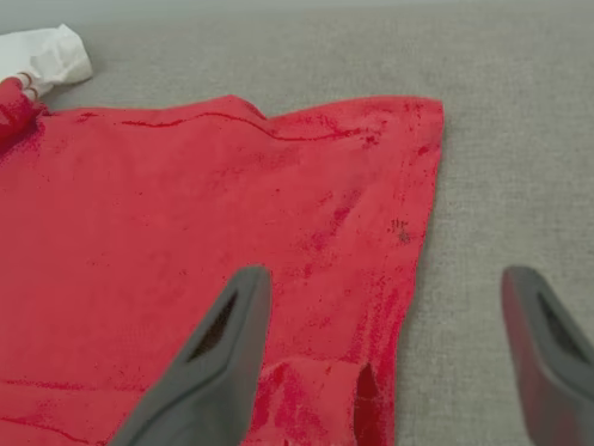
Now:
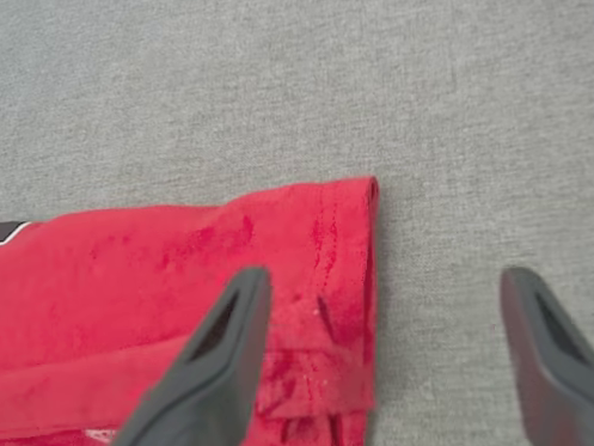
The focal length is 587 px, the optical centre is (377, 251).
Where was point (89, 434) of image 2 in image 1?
out of view
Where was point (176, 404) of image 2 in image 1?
on the gripper
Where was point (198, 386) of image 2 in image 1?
on the gripper
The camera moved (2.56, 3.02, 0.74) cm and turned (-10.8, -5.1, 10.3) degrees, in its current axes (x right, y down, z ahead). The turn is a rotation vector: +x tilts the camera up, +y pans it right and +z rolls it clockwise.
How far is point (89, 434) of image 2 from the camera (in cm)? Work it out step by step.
In image 1: out of view, so can't triangulate
Estimated depth ≈ 19.3 cm
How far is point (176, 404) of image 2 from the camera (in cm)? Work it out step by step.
In image 1: it moves with the camera, so can't triangulate
Estimated depth ≈ 7.8 cm
